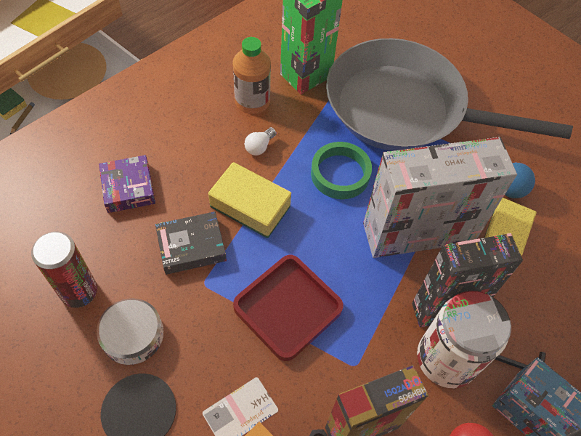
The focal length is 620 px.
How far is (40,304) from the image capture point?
0.879 metres

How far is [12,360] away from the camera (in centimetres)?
83.6

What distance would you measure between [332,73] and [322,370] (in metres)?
0.509

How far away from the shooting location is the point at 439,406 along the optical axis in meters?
0.828

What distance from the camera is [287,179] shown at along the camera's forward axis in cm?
100.3

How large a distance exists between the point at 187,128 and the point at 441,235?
453 millimetres

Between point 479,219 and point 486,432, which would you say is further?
point 479,219

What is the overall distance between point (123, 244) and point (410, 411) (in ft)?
1.574

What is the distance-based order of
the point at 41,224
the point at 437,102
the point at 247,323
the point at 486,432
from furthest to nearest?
the point at 437,102 → the point at 41,224 → the point at 247,323 → the point at 486,432

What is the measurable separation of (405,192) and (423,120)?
329mm

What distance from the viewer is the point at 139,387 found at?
82.1 centimetres

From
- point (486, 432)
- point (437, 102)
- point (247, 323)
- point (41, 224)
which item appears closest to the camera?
point (486, 432)

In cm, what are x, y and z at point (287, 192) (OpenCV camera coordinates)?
(-0.5, -3.9, 94.2)

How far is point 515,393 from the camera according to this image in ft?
2.521

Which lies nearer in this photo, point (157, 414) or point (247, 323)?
point (157, 414)

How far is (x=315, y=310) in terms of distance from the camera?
0.887 metres

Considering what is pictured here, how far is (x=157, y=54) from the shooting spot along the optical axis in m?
1.129

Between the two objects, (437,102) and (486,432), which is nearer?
(486,432)

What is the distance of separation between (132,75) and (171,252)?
1.243 feet

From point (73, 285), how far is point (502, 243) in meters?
0.549

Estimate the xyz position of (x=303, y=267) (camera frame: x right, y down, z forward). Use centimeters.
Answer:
(2.0, 7.1, 90.6)

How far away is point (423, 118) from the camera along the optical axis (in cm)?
107.2

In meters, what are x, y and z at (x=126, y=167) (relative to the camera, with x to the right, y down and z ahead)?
(-0.257, -0.079, 0.970)
